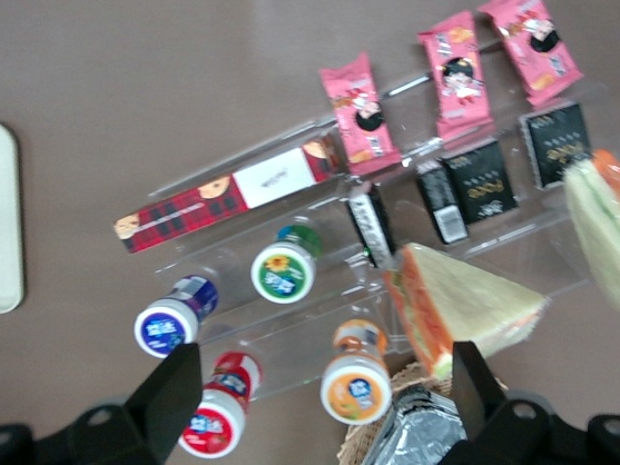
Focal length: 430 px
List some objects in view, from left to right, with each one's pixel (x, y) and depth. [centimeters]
white-capped small bottle: [174, 319], 40.3 cm
white-capped small bottle: [218, 424], 35.1 cm
white-capped small bottle: [284, 271], 38.9 cm
red plaid cookie box: [315, 161], 42.5 cm
white-capped small bottle: [355, 387], 33.8 cm
brown woven basket: [358, 439], 55.5 cm
pink snack packet: [366, 139], 46.5 cm
black small box: [366, 209], 39.9 cm
silver foil package: [421, 426], 52.0 cm
black small box: [434, 186], 39.1 cm
pink snack packet: [451, 46], 44.1 cm
black small box: [482, 187], 41.4 cm
black small box: [557, 138], 40.1 cm

